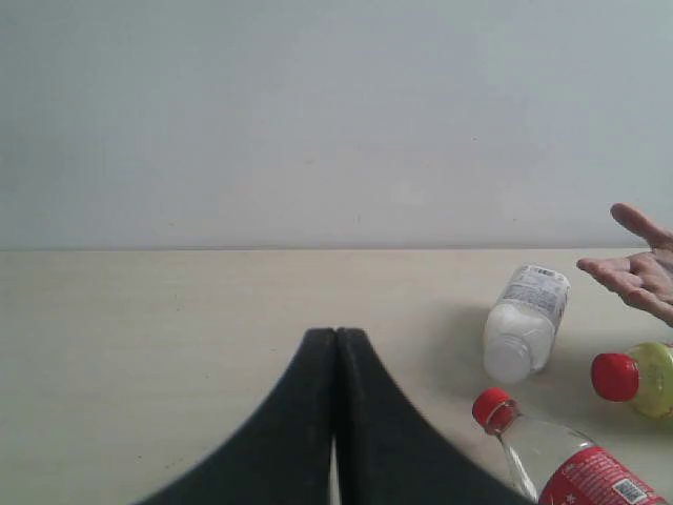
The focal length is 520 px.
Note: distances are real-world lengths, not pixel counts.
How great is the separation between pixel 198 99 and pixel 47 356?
322mm

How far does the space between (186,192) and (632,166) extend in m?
0.637

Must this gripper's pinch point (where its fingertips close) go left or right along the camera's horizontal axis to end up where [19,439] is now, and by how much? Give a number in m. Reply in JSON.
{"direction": "left", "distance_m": 0.229}

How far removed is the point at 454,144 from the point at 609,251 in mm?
318

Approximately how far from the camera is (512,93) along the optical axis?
26.96 inches

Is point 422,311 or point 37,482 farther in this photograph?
point 422,311

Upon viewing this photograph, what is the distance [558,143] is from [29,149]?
2.235 feet

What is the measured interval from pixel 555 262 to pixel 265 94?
0.468 meters

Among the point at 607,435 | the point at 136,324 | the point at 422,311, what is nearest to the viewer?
the point at 607,435

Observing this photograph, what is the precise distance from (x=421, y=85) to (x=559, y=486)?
49.0cm

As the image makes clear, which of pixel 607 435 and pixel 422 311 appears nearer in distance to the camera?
pixel 607 435

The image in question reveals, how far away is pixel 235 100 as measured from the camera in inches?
24.66

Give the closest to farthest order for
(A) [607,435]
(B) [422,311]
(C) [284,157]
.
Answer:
(A) [607,435]
(B) [422,311]
(C) [284,157]

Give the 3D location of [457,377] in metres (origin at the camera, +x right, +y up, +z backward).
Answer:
(0.115, -0.137, -0.482)

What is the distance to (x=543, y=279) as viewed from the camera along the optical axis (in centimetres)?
53.5

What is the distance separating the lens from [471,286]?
65.3 centimetres

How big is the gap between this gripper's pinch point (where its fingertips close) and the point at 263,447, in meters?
0.051

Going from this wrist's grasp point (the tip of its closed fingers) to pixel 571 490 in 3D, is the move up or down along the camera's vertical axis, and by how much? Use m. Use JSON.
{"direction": "down", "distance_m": 0.112}

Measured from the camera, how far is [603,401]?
1.538 feet

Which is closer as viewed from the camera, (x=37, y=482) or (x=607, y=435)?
(x=37, y=482)

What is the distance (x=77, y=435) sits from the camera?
38.5 cm

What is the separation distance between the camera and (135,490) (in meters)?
0.345

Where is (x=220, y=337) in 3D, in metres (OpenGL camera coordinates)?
(-0.112, -0.106, -0.510)

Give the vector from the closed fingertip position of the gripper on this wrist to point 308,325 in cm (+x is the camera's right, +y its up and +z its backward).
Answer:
(-2.9, -6.9, -42.2)

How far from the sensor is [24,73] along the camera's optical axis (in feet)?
1.894

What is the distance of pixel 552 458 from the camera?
1.022 feet

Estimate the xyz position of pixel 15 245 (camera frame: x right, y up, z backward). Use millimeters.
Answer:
(-400, -21, -656)
